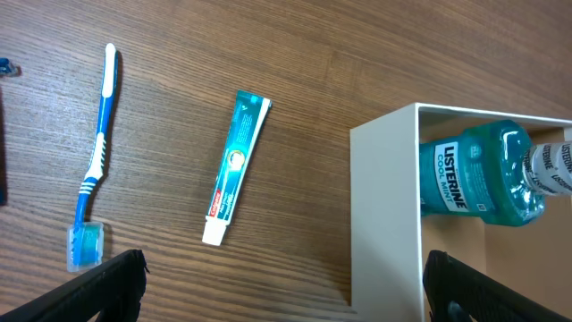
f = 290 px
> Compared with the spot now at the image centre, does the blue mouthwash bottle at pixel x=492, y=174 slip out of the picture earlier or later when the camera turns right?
later
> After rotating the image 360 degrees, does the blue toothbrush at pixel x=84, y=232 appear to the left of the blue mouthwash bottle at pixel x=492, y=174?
yes
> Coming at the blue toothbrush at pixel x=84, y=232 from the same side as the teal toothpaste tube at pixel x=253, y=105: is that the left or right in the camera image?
right
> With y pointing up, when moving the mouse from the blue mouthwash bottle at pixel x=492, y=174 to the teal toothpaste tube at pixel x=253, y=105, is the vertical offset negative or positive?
positive
